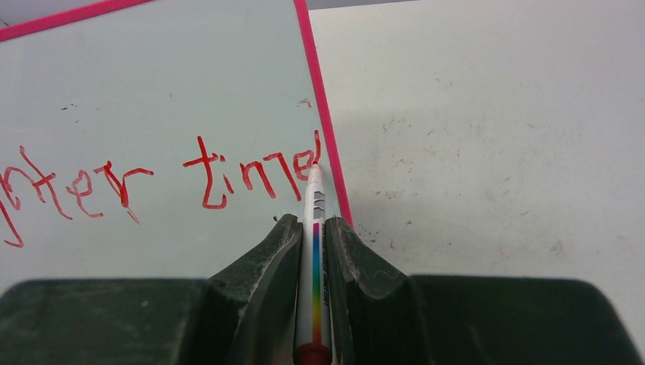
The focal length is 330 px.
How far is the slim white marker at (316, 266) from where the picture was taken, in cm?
11.3
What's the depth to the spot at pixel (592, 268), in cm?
28.0
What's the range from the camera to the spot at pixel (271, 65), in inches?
7.0
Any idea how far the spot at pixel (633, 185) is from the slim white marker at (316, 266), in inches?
14.0
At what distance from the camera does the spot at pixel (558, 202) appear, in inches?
12.2
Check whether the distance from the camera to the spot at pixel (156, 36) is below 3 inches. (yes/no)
no
